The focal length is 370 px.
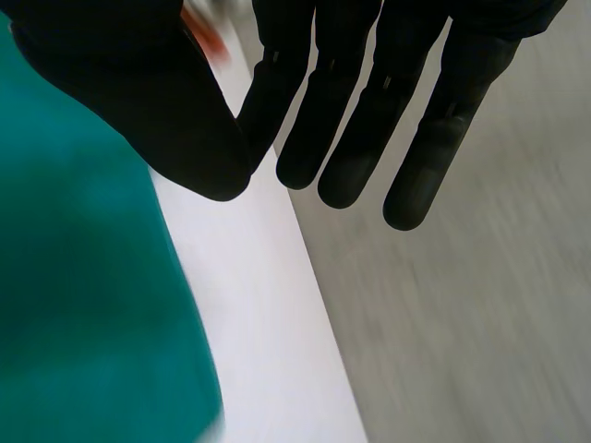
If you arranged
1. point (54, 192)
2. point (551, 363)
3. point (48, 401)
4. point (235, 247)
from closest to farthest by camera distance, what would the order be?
point (48, 401) < point (54, 192) < point (235, 247) < point (551, 363)

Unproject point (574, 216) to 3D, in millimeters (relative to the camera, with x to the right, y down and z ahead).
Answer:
(421, -3, 537)

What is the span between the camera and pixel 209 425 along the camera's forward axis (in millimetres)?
276

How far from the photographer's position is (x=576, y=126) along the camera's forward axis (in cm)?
55.8

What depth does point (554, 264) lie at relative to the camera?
1.760 feet

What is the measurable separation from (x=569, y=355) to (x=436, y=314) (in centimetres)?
18.1

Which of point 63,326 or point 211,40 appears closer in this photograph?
point 63,326

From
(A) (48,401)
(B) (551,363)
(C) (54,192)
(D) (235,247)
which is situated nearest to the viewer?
(A) (48,401)

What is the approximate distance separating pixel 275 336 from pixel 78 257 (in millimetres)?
258

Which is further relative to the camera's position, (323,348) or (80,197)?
(323,348)

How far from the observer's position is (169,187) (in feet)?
1.148

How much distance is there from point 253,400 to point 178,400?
0.329 feet

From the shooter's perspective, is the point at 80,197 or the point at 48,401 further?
the point at 80,197

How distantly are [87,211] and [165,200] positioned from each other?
0.094 metres

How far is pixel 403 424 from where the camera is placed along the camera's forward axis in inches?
22.66

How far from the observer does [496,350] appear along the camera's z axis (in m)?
0.545

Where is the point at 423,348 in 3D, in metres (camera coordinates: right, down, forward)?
(0.211, 0.210, 0.584)

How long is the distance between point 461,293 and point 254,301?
1.161ft

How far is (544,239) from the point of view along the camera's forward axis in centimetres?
54.7

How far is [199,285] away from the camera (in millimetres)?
333

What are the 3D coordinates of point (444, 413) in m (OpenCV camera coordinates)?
(0.235, 0.300, 0.556)

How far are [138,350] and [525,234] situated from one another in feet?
1.851

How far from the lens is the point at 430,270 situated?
23.72 inches
